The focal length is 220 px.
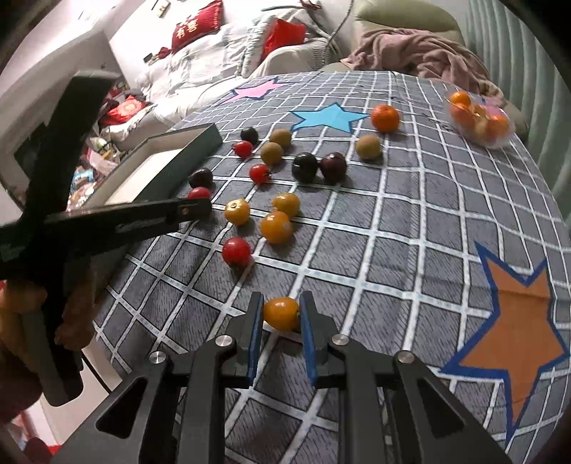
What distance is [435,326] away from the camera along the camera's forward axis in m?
0.10

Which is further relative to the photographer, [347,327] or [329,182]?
[329,182]

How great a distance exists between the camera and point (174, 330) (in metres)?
0.14

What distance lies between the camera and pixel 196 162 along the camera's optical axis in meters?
0.27

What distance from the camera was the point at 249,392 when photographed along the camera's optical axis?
0.350 ft

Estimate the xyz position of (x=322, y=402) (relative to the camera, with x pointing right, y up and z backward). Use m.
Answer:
(0.023, -0.085, -0.095)

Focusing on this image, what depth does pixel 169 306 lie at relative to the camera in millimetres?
154

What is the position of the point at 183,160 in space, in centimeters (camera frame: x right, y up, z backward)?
(-12.2, 10.7, -24.7)

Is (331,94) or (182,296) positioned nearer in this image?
(182,296)

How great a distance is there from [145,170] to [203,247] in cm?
26.7

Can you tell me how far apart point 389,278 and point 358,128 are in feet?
0.69

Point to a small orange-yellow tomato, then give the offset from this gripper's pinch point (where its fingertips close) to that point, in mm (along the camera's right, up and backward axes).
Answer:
[281, 313], offset (0, 0, 18)

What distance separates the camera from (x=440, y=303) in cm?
10.8

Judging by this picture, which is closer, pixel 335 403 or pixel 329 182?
pixel 335 403

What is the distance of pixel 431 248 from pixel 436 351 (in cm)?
7.2

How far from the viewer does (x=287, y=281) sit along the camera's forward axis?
14.5cm

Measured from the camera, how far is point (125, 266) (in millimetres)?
196

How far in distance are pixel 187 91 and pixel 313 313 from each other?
200.7 centimetres
